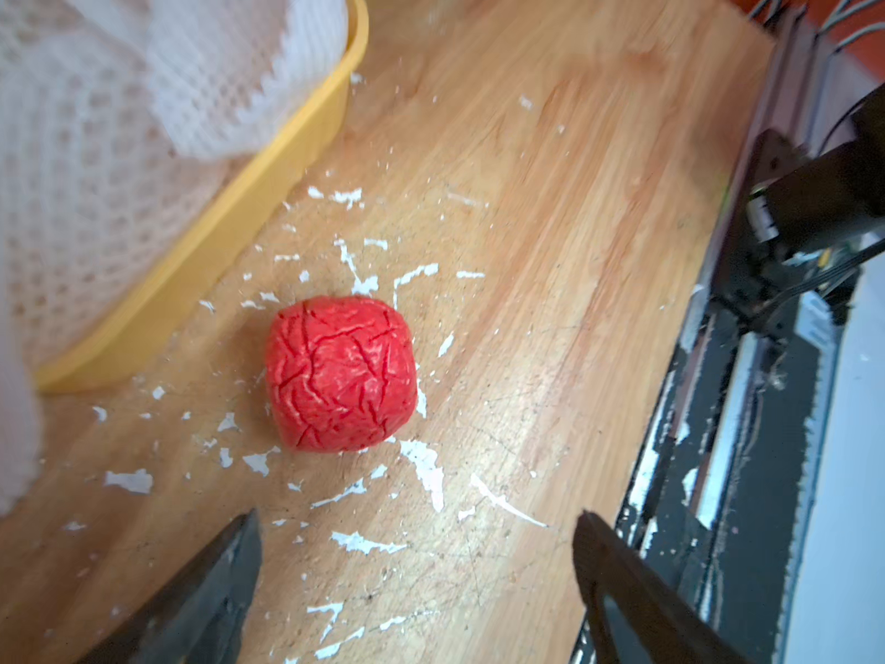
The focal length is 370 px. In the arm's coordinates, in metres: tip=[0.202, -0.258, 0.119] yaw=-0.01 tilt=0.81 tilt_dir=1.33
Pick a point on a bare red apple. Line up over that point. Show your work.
Bare red apple: pixel (339, 373)
Spot straight below the gripper: (370, 490)
Gap right in the picture ≈ -0.021 m
Gap up in the picture ≈ 0.043 m
Picture right, in the arm's axes = (cos(yaw), sin(yaw)) = (cos(-0.01), sin(-0.01)) = (1.000, -0.010)
Picture up, in the arm's axes = (-sin(yaw), cos(yaw)) = (0.010, 1.000)
Move = gap right × picture right + gap up × picture up = -0.021 × (1.000, -0.010) + 0.043 × (0.010, 1.000) = (-0.021, 0.043) m
Goal = tip + move = (0.202, -0.258) + (-0.021, 0.043) = (0.181, -0.215) m
Distance to move = √((-0.021)² + 0.043²) = 0.048 m
Lined up before moving (within 0.02 m)? 0.048 ≥ 0.02, so no
